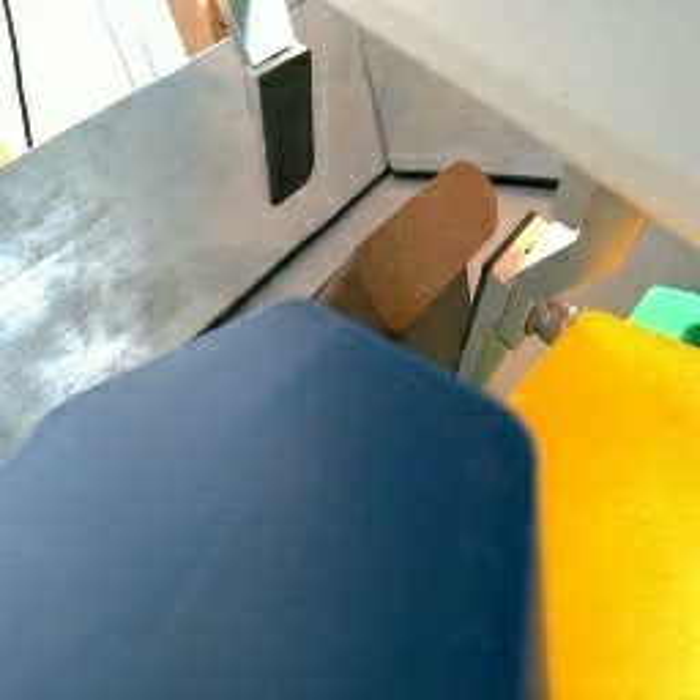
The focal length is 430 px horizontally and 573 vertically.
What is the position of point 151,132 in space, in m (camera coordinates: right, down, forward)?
(-0.188, -0.163, 0.419)

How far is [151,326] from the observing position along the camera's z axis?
0.363 metres

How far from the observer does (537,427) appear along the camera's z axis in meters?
0.085

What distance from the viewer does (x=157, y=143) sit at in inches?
16.43

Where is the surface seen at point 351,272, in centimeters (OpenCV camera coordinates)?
(0.3, -1.8, 12.7)

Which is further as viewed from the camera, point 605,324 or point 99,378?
point 99,378

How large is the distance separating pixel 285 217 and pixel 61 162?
0.674ft

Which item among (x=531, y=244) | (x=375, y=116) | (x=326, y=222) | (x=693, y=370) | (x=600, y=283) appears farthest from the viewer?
(x=375, y=116)

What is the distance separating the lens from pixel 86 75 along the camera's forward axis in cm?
46.8

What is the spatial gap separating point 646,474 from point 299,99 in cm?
13.9

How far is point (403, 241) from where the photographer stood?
133 mm

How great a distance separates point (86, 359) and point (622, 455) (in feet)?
1.207

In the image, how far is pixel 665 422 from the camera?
77mm

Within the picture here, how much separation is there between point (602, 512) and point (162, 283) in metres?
0.373

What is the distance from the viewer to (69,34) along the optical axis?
1.487 feet

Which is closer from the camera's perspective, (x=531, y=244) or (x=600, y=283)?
(x=531, y=244)

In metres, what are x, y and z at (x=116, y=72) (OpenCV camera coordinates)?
(-0.256, -0.239, 0.480)

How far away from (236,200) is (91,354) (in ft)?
0.558

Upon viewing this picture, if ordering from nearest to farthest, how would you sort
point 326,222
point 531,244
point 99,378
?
point 531,244 → point 99,378 → point 326,222

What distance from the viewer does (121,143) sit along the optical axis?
0.407 meters

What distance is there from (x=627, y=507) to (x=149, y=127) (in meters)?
0.462

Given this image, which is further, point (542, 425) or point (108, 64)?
point (108, 64)

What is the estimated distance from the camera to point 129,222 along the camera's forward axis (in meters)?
0.385
